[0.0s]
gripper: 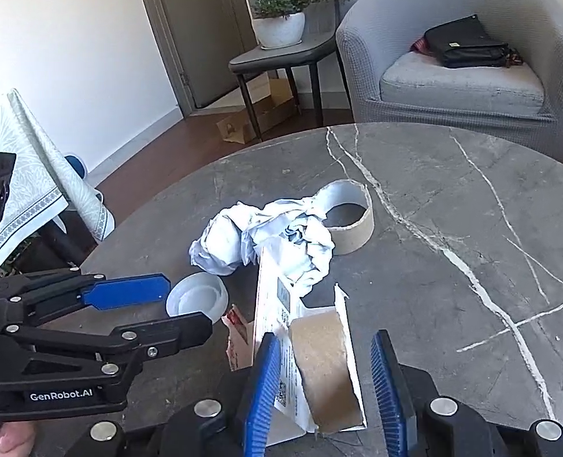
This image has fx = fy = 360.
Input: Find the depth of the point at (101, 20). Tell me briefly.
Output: Depth: 1.664 m.
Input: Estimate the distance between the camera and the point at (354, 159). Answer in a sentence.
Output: I'd estimate 0.303 m.
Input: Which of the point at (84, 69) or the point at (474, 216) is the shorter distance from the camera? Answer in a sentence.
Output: The point at (474, 216) is nearer.
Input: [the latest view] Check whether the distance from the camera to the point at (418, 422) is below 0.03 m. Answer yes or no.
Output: no
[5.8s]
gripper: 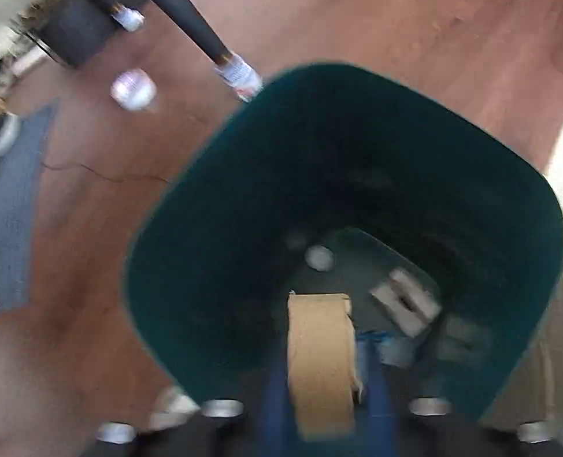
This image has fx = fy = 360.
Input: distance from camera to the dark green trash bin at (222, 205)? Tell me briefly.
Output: Looks like 0.264 m.
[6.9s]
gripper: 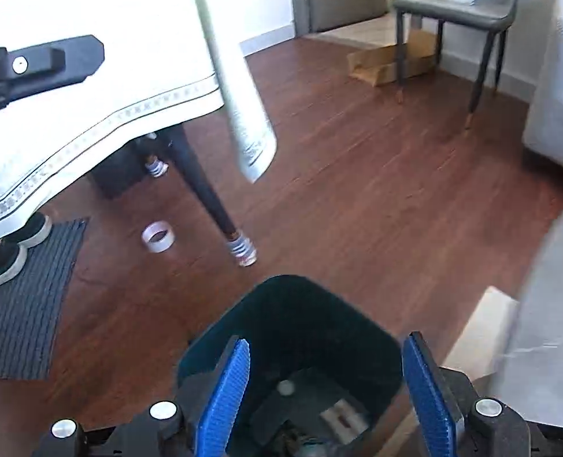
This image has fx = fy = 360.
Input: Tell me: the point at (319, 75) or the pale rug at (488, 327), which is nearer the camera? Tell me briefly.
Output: The pale rug at (488, 327), it seems.
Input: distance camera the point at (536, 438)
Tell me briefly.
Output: 0.055 m or so.
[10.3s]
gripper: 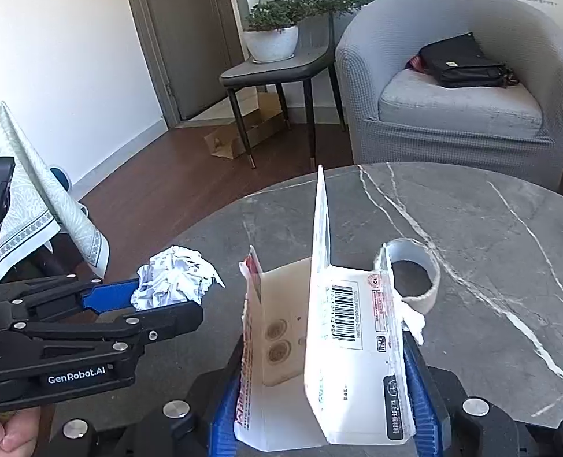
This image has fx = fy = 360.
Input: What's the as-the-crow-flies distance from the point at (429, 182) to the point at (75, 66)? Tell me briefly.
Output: About 2.068 m.
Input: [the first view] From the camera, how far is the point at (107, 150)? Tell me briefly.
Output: 1.958 m or so.
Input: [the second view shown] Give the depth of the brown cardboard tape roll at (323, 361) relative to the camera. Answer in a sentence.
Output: I'd say 0.091 m.
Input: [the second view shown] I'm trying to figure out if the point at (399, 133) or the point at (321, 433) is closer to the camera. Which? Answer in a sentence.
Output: That's the point at (321, 433).
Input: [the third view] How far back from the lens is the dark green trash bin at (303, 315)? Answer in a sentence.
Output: The dark green trash bin at (303, 315) sits about 0.497 m away.
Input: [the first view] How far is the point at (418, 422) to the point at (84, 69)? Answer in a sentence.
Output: I get 2.235 m.
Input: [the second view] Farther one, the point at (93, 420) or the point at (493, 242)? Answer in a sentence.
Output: That would be the point at (93, 420).
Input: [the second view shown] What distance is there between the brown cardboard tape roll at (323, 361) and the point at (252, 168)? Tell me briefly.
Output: Looks like 0.195 m.
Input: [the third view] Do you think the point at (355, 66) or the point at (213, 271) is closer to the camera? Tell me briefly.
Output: The point at (213, 271), by the look of it.
